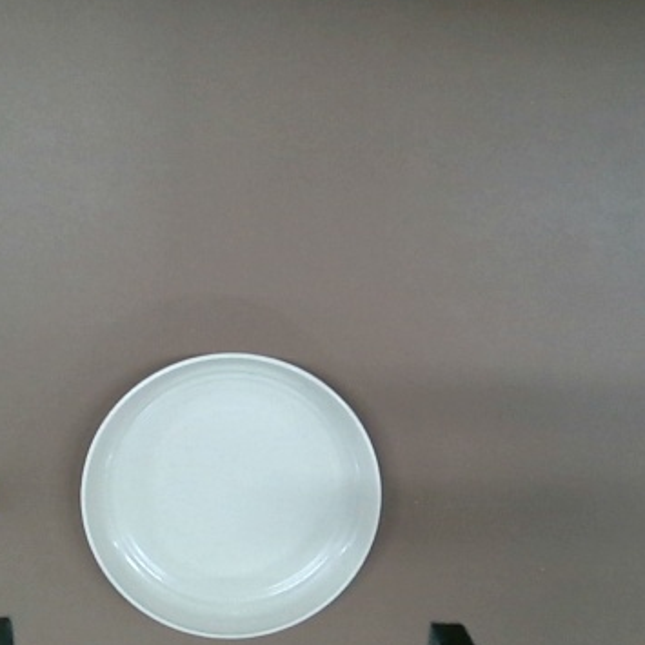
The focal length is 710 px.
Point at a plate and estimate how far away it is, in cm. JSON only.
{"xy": [229, 502], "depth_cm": 48.6}
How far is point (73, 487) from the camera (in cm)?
48.5
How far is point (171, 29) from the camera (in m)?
0.436
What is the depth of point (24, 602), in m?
0.498
